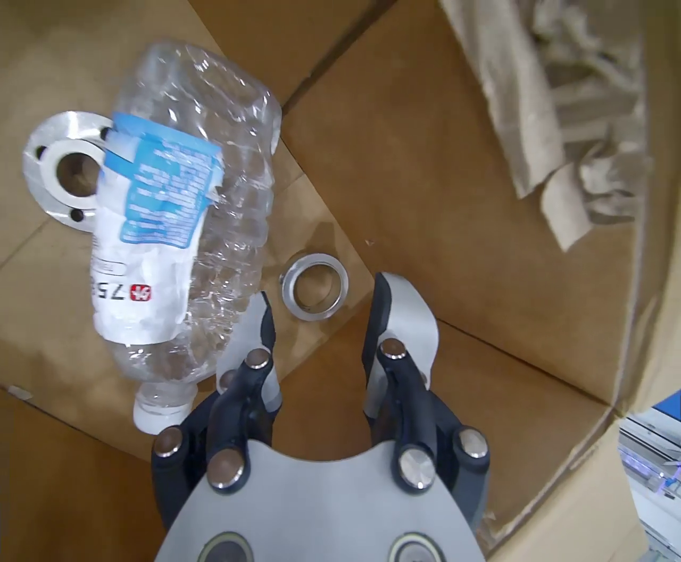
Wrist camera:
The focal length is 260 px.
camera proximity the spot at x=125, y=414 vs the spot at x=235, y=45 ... The spot at x=235, y=45.
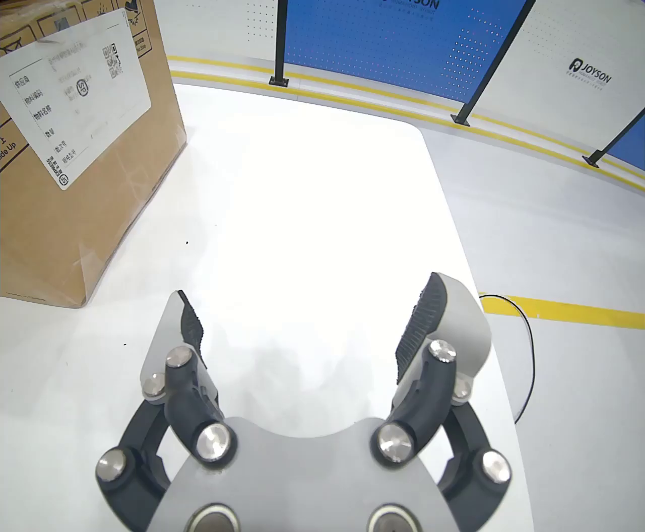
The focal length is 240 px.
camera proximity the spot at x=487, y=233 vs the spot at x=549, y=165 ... The spot at x=487, y=233.
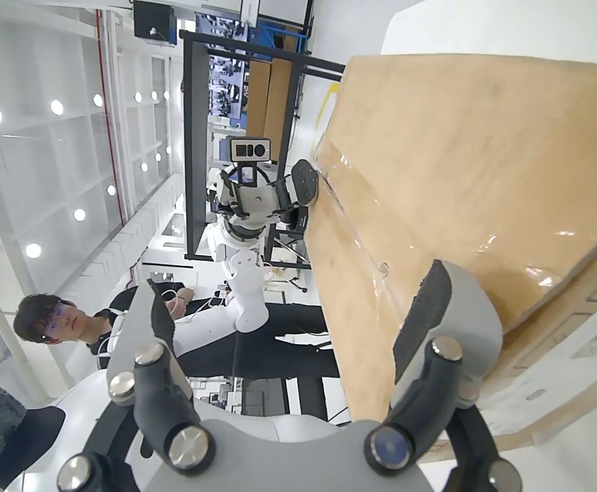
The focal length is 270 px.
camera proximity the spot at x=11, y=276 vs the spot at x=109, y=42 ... The spot at x=11, y=276.
